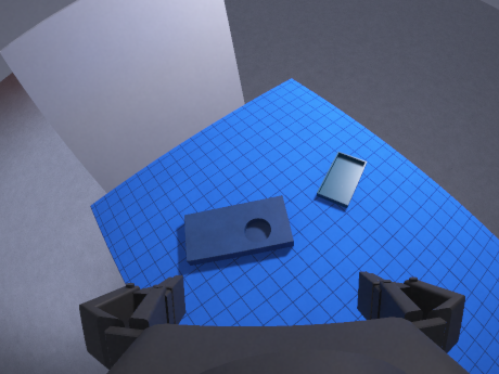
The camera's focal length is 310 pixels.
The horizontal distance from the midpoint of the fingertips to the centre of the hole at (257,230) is 0.168 meters.
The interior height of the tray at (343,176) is 0.008 meters.
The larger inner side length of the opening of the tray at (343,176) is 0.094 meters.
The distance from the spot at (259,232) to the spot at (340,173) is 0.175 meters.
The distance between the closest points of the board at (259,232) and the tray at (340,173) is 0.056 meters.
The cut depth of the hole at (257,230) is 0.012 meters.
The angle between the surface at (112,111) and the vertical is 0°.
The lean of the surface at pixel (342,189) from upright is 90°.
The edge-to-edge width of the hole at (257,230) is 0.041 meters.
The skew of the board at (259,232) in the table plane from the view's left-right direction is 9°.
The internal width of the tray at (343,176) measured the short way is 0.051 meters.
